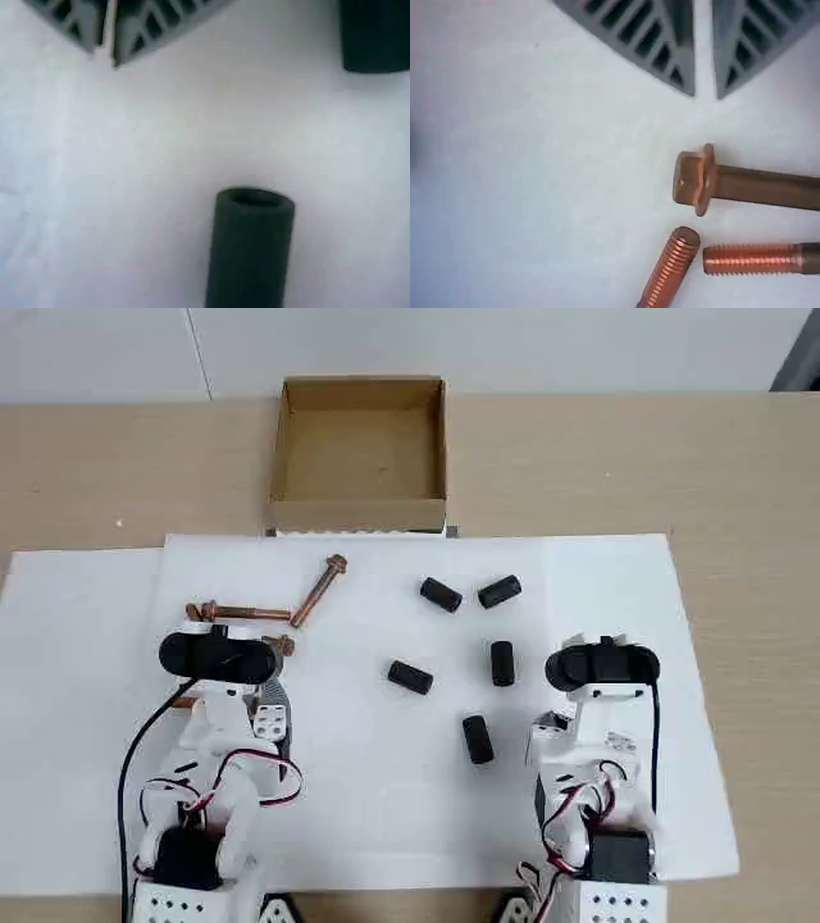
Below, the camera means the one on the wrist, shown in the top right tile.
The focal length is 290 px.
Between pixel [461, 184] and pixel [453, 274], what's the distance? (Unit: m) Roughly 0.050 metres.
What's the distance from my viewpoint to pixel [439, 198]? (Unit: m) Roughly 0.174 metres.
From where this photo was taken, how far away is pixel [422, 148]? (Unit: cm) Roughly 18.1 centimetres.
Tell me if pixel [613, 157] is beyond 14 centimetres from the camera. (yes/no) Yes.
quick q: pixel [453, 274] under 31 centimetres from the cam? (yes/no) Yes.
